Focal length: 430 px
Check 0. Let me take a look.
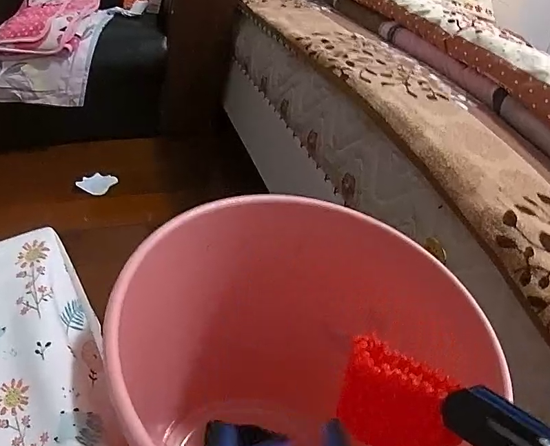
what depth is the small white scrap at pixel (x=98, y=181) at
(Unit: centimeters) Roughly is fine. 111
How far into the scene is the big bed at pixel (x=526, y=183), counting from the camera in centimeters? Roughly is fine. 49
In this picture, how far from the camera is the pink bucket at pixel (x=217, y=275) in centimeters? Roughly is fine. 28
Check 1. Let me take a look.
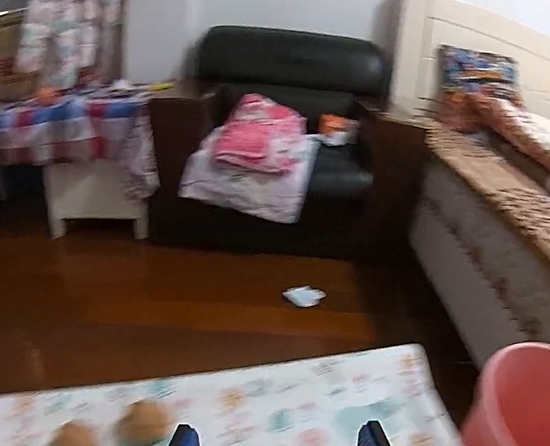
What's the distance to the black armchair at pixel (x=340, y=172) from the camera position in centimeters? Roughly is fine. 140
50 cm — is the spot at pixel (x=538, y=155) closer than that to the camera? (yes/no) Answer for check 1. no
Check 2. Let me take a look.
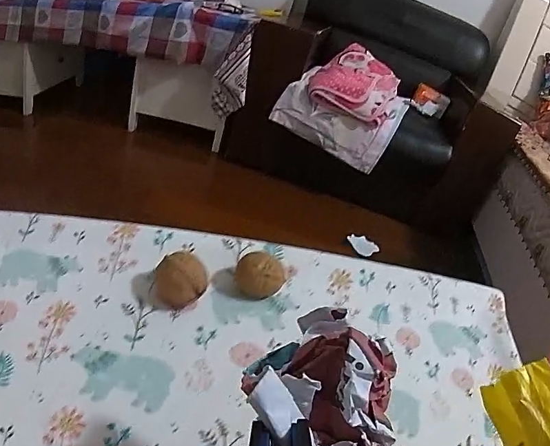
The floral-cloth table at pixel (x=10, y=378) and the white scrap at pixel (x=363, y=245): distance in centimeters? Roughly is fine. 120
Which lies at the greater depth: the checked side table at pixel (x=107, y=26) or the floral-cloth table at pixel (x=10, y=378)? checked side table
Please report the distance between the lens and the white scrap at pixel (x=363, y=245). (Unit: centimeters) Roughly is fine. 133
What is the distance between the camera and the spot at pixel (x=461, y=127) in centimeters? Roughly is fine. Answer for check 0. 59
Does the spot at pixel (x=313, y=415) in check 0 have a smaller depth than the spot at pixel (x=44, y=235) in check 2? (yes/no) no
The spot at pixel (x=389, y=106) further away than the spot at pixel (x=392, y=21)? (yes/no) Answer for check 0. no
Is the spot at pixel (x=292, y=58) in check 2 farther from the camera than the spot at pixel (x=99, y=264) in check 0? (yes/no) yes
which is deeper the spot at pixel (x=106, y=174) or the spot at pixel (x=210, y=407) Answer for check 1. spot at pixel (x=106, y=174)
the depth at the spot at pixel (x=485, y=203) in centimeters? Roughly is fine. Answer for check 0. 45
